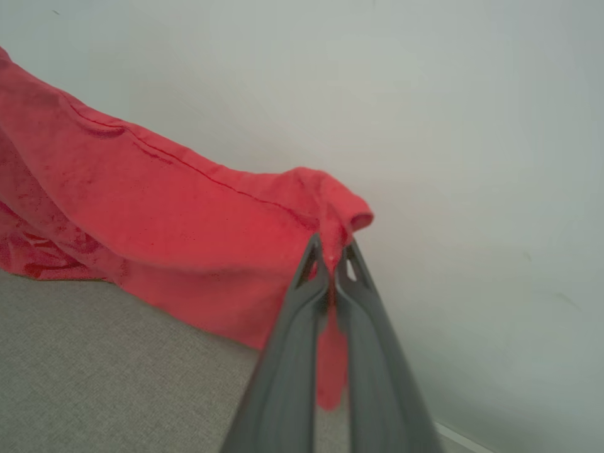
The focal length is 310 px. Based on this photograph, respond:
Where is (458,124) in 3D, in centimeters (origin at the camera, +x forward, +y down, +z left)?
(23.8, -8.4, -12.8)

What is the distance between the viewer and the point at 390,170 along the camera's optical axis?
287 mm

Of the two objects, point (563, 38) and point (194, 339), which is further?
point (194, 339)

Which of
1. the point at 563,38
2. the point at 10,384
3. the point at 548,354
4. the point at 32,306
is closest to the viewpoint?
the point at 563,38

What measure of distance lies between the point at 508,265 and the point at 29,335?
422 mm

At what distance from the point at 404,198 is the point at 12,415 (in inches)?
13.50

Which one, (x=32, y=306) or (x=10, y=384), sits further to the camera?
(x=32, y=306)

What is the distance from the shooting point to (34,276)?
29.6cm

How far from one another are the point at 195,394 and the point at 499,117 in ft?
1.032

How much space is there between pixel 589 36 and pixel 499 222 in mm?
152

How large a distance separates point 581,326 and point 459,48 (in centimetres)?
29.8

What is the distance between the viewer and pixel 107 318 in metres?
0.274

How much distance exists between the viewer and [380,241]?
13.36 inches

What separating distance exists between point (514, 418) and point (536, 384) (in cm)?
7.0

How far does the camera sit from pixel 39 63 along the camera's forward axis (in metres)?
0.435

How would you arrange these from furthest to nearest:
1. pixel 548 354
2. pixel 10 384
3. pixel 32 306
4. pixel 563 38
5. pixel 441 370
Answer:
pixel 441 370, pixel 548 354, pixel 32 306, pixel 10 384, pixel 563 38

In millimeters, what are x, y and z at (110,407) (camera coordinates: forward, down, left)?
(221, 127, 134)

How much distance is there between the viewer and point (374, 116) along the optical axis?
26.6cm

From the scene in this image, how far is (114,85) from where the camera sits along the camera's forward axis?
0.391m

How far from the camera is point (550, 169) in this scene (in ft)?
0.735

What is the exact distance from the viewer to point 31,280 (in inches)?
11.36

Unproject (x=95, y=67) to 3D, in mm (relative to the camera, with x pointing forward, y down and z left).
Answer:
(390, -197, 256)

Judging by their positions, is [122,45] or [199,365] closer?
[199,365]
